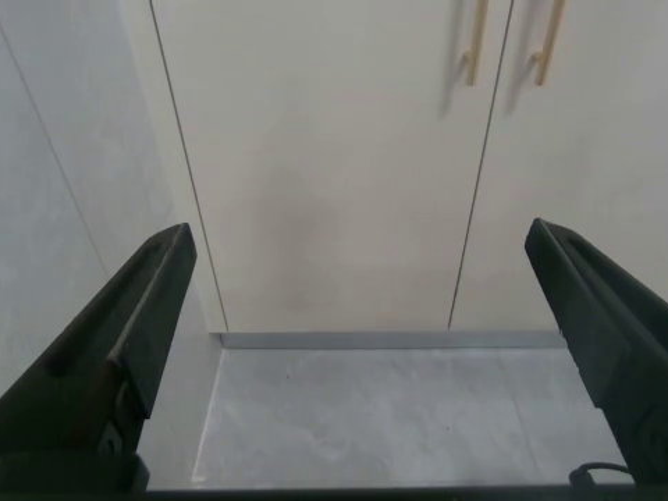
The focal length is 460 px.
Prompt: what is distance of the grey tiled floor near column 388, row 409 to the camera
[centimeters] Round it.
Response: The camera is 78 cm from the grey tiled floor near column 388, row 409.

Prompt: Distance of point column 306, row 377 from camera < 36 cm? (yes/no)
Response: No.

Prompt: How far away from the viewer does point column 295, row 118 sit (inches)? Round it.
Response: Close to 22 in.

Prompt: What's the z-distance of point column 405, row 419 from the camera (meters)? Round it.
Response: It's 0.77 m away.

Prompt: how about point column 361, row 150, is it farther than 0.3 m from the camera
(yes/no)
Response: Yes.

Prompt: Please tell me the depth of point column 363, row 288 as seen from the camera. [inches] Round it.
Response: That's 29 in.

